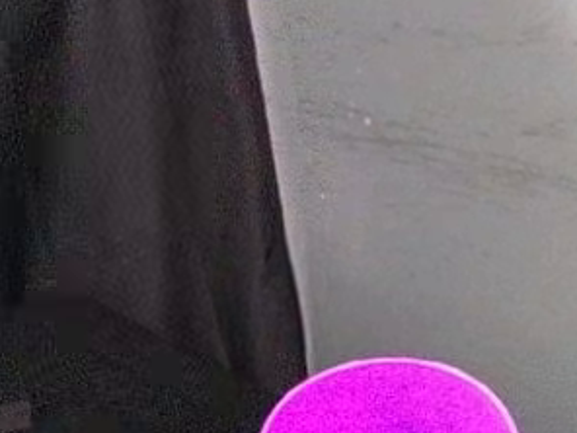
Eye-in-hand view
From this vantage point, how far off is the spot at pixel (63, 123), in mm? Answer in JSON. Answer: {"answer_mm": 924}
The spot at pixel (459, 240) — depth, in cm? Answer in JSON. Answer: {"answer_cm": 87.0}
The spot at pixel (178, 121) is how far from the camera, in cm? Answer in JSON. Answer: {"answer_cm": 98.5}
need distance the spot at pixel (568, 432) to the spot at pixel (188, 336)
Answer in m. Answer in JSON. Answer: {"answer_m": 0.511}
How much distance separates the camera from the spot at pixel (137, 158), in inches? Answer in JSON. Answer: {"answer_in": 38.5}
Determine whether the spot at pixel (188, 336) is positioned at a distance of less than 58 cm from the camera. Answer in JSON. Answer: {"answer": false}
